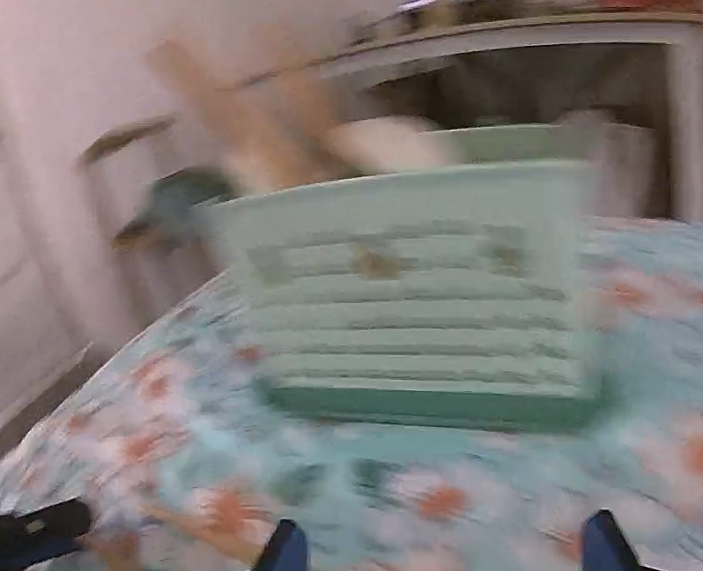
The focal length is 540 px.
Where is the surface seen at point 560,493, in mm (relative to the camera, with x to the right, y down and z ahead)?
(90, 89, 210)

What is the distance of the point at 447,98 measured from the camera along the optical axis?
2.152 m

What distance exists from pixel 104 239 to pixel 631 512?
1.869 metres

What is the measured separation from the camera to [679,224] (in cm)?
40.7

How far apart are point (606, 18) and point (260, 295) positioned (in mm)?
858

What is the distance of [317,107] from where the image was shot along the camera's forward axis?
28.4cm

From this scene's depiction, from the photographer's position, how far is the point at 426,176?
0.701 ft

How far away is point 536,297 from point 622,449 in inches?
3.28

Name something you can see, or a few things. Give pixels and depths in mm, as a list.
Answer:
- rack (420, 304): 251 mm

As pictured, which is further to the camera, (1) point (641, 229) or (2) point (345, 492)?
(1) point (641, 229)

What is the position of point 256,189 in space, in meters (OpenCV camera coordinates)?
(-0.047, -0.048, 0.262)

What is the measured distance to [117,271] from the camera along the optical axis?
1791 millimetres

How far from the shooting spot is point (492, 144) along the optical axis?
254 mm

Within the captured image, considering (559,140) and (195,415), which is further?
(195,415)

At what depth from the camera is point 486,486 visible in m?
0.227

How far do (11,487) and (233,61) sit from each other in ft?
6.816

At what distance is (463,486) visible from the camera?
23.1 cm

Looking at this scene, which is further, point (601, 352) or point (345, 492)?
point (601, 352)
